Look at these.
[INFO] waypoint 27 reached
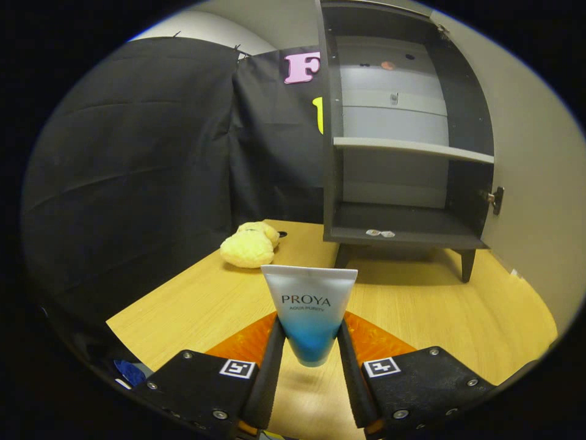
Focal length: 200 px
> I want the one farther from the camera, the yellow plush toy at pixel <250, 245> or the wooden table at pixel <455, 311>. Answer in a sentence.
It's the yellow plush toy.
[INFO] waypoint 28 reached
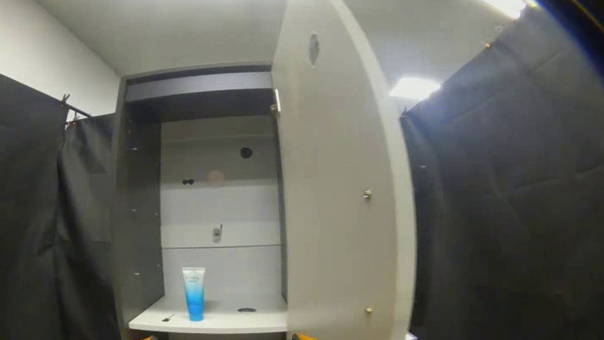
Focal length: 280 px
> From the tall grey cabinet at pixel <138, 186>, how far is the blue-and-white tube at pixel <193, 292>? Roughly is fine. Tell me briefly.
Roughly 32 cm in a straight line.
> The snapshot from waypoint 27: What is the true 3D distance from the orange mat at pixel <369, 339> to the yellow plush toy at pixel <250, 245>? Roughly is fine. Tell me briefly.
38 cm or so.
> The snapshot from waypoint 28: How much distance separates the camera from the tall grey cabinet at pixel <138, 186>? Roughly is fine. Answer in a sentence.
It's roughly 57 cm from the lens.
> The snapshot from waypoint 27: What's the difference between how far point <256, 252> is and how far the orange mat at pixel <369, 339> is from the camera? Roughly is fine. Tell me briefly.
By about 35 cm.
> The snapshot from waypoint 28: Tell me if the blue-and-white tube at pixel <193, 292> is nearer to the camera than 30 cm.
No
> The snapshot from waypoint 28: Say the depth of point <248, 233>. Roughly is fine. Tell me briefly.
Somewhere near 74 cm.
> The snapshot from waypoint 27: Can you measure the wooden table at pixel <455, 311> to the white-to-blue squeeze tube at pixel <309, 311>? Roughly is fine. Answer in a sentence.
It comes to 34 cm.
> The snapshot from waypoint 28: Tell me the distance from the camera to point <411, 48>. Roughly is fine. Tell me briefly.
Depth: 215 cm.
